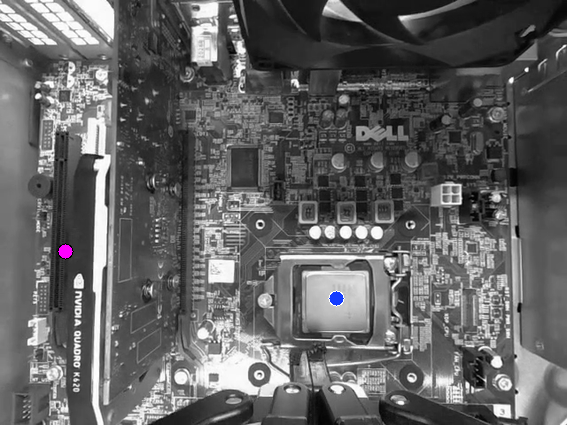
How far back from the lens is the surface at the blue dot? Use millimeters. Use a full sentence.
Along the camera's viewing axis, the surface at the blue dot is 170 millimetres out.

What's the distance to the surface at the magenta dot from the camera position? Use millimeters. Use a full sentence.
The estimated depth of the surface at the magenta dot from the camera is 169 millimetres.

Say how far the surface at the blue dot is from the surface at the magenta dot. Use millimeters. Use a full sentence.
The estimated distance from the surface at the magenta dot to the surface at the blue dot is 133 millimetres.

